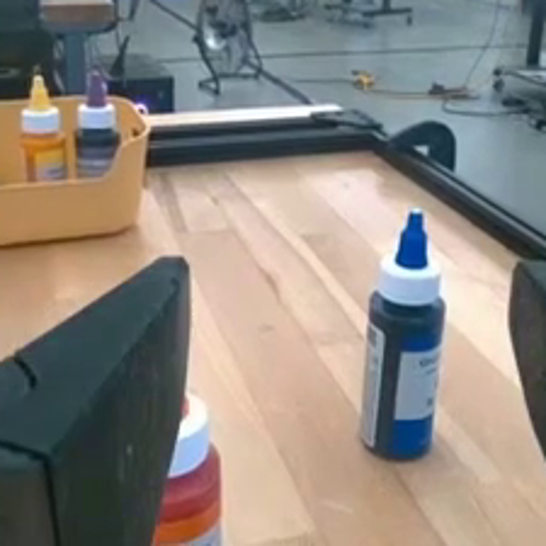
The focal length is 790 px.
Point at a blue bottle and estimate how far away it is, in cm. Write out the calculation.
Location: (404, 357)
Endpoints: (396, 460), (414, 211)
Size in pixels = √((414 − 396)² + (460 − 211)²) = 250 px
Actual size ≈ 11.9 cm
Depth = focal length × actual size / size in pixels = 790 × 11.9 / 250 = 37.6 cm
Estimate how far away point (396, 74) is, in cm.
440.5
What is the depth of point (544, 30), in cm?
469.2
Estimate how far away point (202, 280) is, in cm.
54.3
